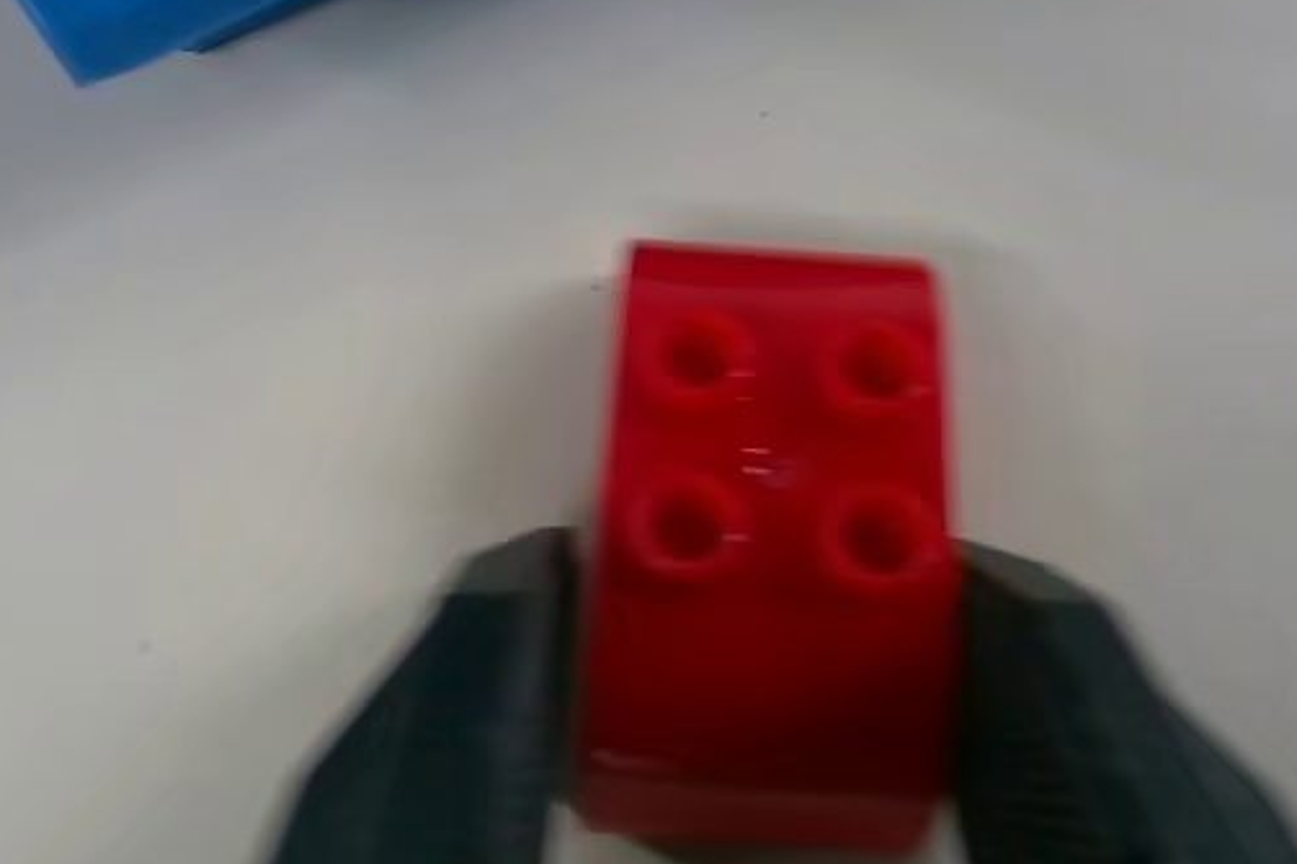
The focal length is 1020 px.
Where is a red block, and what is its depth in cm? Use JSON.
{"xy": [772, 591], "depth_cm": 8.7}
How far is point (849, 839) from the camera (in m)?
0.088
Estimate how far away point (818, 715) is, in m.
0.086
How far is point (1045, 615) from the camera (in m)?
0.077
